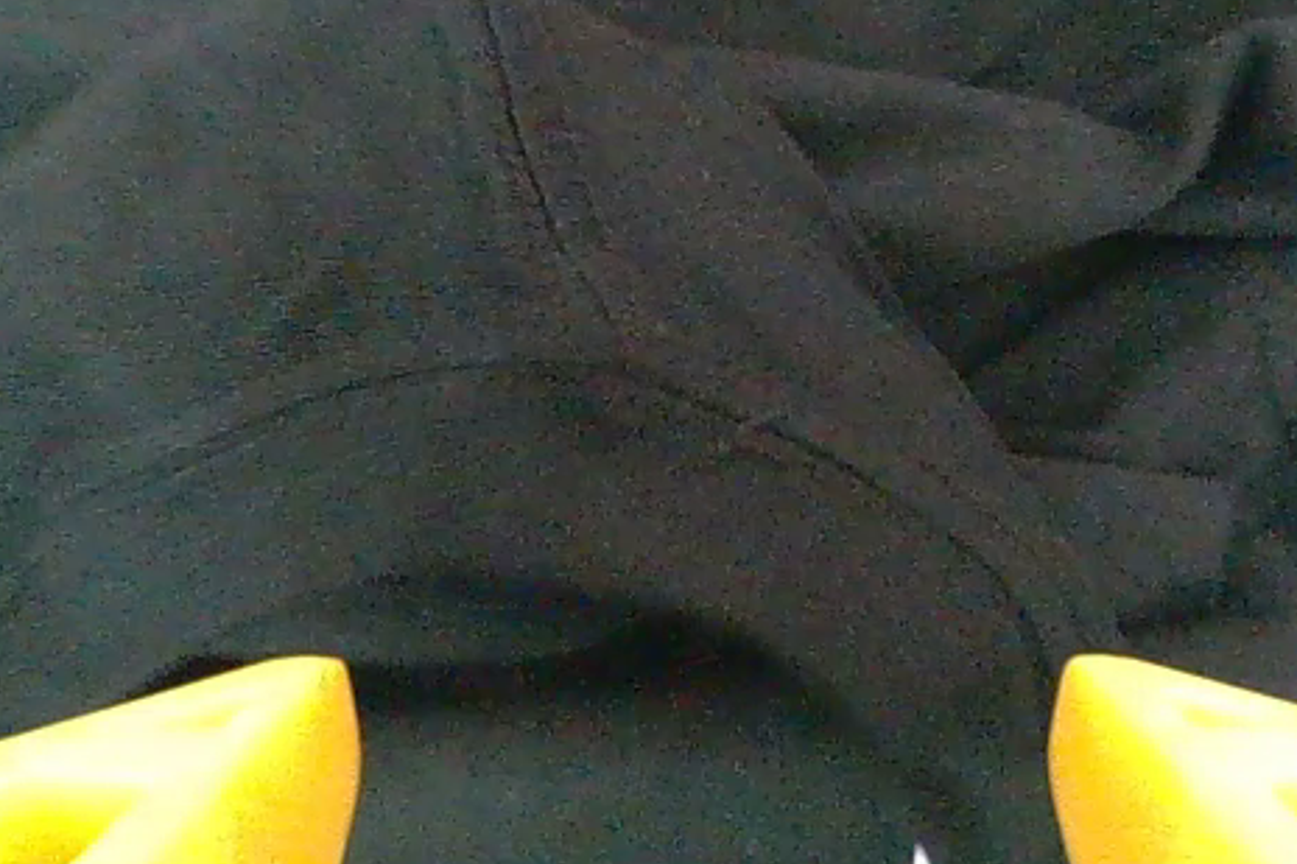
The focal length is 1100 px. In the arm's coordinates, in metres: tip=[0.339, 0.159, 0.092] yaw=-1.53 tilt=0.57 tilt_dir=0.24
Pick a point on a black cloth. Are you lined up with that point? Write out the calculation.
Black cloth: pixel (705, 225)
Spot straight below the gripper: (766, 584)
Gap right in the image ≈ -0.004 m
Gap up in the image ≈ 0.048 m
Image right, in the arm's axes = (cos(yaw), sin(yaw)) = (cos(-1.53), sin(-1.53)) = (0.041, -0.999)
Image up, in the arm's axes = (-sin(yaw), cos(yaw)) = (0.999, 0.041)
Move = gap right × image right + gap up × image up = -0.004 × (0.041, -0.999) + 0.048 × (0.999, 0.041) = (0.048, 0.006) m
Target = tip + move = (0.339, 0.159) + (0.048, 0.006) = (0.387, 0.165) m
Length of the move = √(0.048² + 0.006²) = 0.048 m
Lined up (within 0.02 m)? 0.048 ≥ 0.02, so no
